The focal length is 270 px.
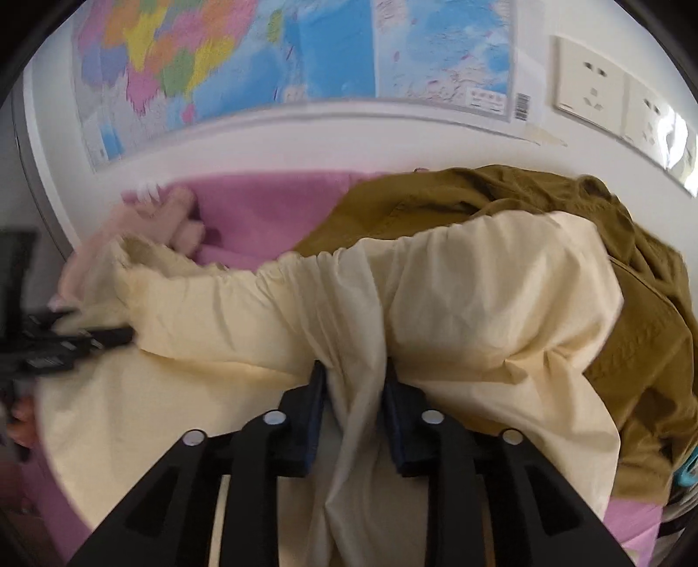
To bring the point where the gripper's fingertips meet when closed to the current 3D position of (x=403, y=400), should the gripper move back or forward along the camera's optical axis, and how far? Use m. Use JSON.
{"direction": "back", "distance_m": 0.042}

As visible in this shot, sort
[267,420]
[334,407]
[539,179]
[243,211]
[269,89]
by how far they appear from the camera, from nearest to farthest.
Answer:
1. [267,420]
2. [334,407]
3. [539,179]
4. [269,89]
5. [243,211]

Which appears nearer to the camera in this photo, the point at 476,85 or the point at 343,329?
the point at 343,329

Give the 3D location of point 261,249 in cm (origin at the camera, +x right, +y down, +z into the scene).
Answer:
(-12.1, -6.6, 35.2)

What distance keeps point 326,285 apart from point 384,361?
45mm

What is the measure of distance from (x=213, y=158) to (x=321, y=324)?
322 mm

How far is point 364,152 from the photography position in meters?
0.274

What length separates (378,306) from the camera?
0.112 m

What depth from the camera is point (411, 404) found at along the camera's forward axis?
8.4 centimetres

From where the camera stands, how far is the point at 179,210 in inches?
13.01

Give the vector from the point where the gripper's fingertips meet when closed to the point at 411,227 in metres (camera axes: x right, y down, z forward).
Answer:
(0.055, -0.100, 0.105)

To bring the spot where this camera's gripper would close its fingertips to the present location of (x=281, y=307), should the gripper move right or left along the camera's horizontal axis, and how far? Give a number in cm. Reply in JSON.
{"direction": "left", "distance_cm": 3.6}

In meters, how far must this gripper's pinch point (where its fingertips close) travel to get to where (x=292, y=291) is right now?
0.050

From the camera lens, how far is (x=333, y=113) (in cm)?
24.6

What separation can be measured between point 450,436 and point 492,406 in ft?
0.101

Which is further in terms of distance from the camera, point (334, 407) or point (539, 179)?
point (539, 179)

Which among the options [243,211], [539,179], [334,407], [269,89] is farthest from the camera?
[243,211]

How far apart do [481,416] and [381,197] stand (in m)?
0.224

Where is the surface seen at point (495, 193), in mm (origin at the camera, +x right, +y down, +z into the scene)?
(125, -89, 193)

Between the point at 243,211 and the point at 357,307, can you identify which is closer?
the point at 357,307

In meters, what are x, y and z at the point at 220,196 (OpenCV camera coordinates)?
(-0.178, -0.140, 0.322)

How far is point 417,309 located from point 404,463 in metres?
0.063

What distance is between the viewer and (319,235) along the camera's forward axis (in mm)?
283

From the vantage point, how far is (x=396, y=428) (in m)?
0.074

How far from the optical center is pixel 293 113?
0.820ft

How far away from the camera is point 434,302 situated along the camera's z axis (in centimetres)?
10.7

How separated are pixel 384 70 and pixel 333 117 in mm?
79
